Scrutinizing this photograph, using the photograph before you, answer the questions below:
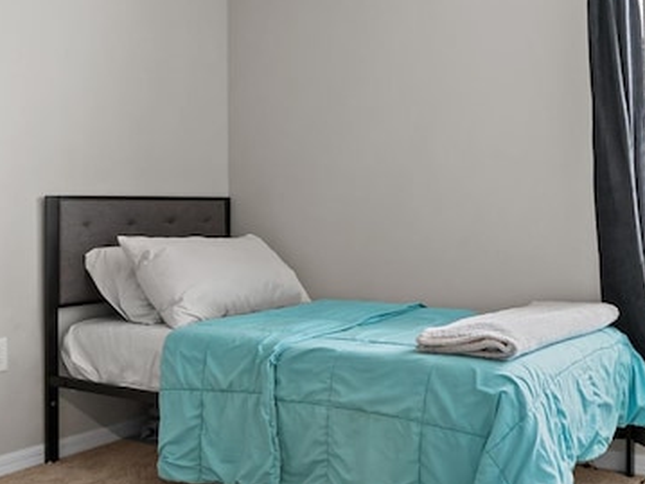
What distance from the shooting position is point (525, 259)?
311 cm

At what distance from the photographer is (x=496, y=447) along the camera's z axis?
195 centimetres

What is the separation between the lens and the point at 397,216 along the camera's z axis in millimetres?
3440

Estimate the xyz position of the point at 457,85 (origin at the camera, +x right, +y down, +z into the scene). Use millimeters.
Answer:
(525, -608, 3262)

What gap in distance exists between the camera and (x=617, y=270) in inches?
111

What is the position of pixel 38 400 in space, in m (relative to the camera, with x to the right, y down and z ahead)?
(-1.07, 0.60, 3.19)

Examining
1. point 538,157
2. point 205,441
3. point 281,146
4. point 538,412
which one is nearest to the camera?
point 538,412

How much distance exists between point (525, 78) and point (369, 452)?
1.59 m

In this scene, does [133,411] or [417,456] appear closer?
[417,456]

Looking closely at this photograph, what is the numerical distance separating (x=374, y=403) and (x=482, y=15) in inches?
66.4

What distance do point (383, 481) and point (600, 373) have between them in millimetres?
743

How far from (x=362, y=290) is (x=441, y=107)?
0.83 m

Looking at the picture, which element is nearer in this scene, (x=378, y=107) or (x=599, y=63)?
(x=599, y=63)

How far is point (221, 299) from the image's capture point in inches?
119

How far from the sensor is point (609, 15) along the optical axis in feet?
9.17

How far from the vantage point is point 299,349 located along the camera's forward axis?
2.41 m

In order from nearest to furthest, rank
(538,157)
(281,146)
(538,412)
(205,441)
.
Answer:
1. (538,412)
2. (205,441)
3. (538,157)
4. (281,146)

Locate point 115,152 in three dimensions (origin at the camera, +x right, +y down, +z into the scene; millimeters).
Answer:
(-834, -362, 3441)

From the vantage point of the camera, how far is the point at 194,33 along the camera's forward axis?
378 cm

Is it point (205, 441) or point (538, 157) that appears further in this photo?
point (538, 157)

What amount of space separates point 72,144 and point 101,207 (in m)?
0.26

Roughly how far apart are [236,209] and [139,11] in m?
0.97

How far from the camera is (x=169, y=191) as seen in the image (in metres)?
3.67
